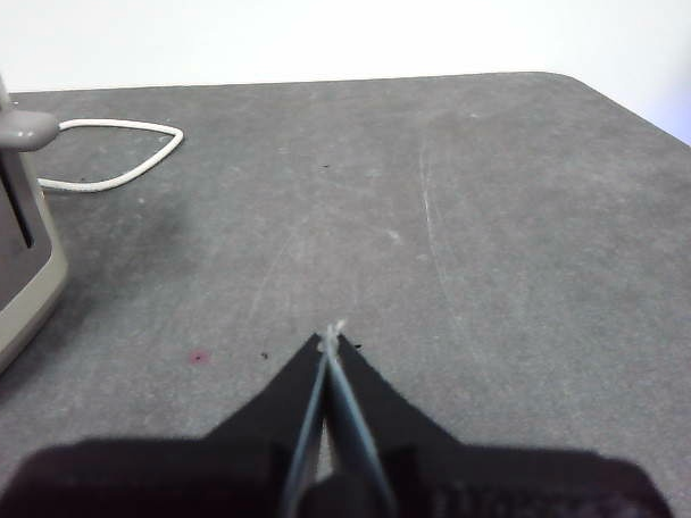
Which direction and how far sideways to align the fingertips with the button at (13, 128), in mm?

Left: 148 mm

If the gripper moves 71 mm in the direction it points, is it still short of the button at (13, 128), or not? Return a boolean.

True

